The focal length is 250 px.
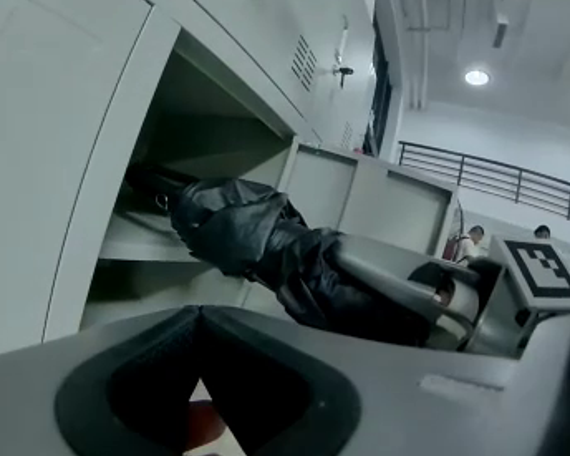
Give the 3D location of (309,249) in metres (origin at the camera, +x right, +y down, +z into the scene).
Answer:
(0.017, 0.015, 0.186)

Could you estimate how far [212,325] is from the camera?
0.312 feet

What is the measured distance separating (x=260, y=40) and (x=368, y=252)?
24.2cm

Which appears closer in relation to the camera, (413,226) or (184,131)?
(413,226)

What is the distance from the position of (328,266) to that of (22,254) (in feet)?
0.679

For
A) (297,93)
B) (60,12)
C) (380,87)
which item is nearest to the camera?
(60,12)

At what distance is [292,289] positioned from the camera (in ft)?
0.603

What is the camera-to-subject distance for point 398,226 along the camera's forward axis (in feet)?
1.216

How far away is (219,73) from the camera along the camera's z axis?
0.219m

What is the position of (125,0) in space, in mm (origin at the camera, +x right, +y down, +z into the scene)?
(-95, -154, 102)

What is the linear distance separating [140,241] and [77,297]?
9.9 centimetres

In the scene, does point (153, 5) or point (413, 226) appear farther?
point (413, 226)

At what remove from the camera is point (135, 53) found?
12.5 centimetres

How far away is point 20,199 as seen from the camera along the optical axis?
92 mm

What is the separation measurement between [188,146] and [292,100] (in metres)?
0.270

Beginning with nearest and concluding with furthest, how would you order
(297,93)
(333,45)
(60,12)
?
(60,12), (297,93), (333,45)

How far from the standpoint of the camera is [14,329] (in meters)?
0.106

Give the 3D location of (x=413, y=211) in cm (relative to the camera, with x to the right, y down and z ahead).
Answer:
(18.5, -2.0, 36.9)

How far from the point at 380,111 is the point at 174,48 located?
570.2 cm

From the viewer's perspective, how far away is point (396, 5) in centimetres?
336.4

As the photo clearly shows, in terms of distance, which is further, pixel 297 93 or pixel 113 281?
pixel 113 281

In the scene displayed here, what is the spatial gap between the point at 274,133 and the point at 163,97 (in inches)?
9.27

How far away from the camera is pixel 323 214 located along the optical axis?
37.8cm
